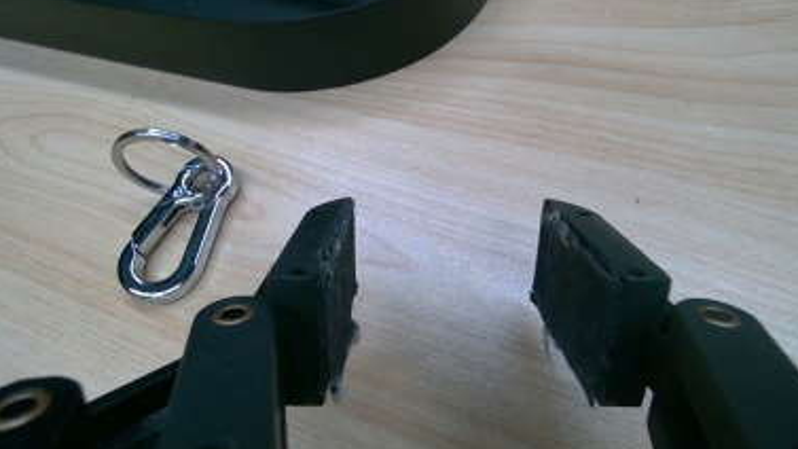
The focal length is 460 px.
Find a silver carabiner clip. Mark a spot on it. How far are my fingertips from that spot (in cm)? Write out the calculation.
Where the fingertips would meet: pixel (445, 255), depth ~ 11.2 cm
Silver carabiner clip: pixel (204, 191), depth ~ 14.3 cm
Forward = object depth - fingertip depth = 14.3 - 11.2 = 3.1 cm
Right of the fingertips ~ -7.3 cm
Down from the fingertips ~ -1.8 cm
Distance = sqrt(forward**2 + right**2 + down**2) = sqrt(3.1**2 + (-7.3)**2 + (-1.8)**2) = 8.1 cm
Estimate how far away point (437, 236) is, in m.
0.135
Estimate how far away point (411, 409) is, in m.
0.111
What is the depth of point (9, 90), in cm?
18.8
